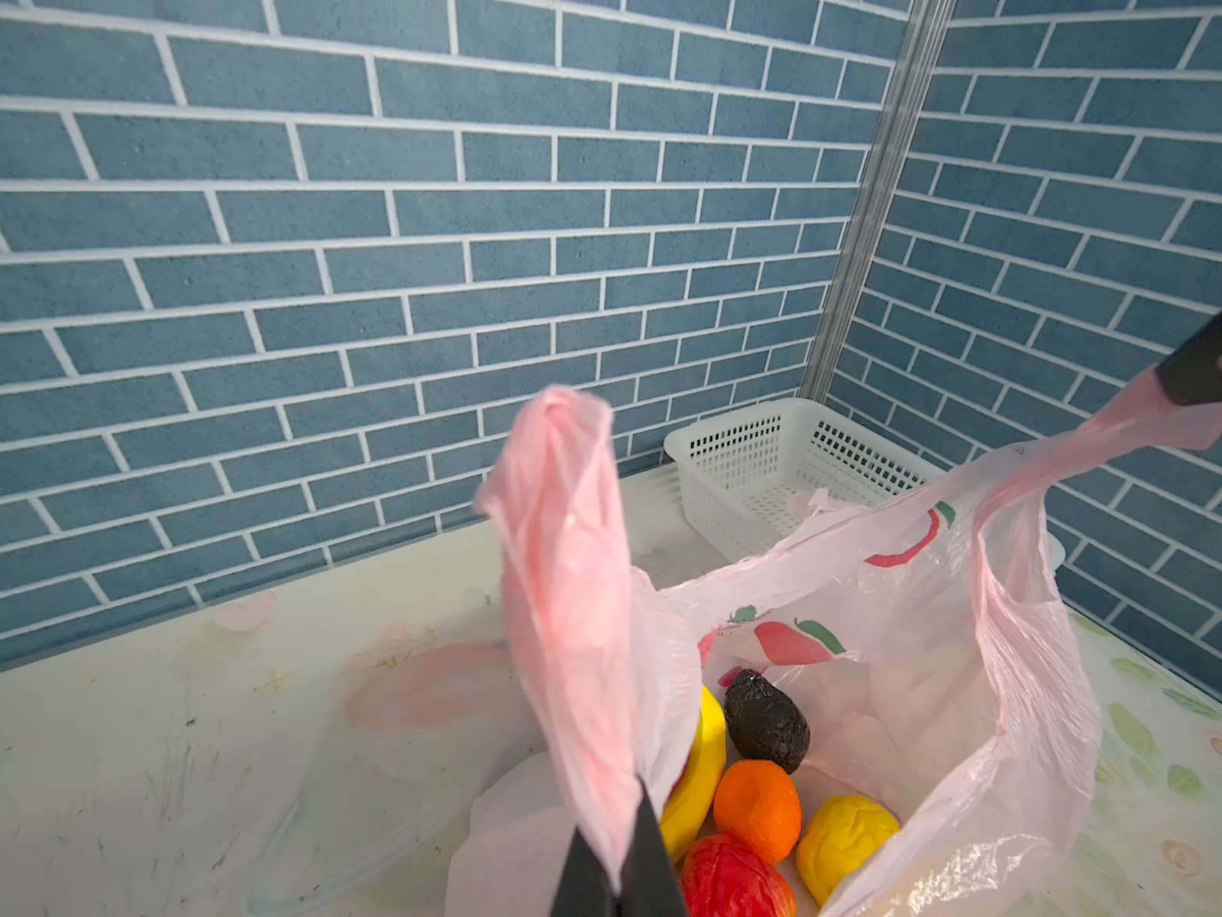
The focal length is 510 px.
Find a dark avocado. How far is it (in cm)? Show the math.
Pixel: (766, 720)
Opposite edges: (740, 755), (787, 695)
Size in pixels = sqrt((787 - 740)^2 + (755 - 695)^2) = 76 px
Physical size: about 5.3 cm
Distance = focal length * physical size / size in pixels = 510 * 5.3 / 76 = 35.6 cm
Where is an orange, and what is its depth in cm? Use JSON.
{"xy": [756, 800], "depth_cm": 32.8}
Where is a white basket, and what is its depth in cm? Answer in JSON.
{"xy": [771, 450], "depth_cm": 73.9}
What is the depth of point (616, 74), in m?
0.49
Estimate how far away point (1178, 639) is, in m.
0.58
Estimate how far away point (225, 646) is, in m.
0.48
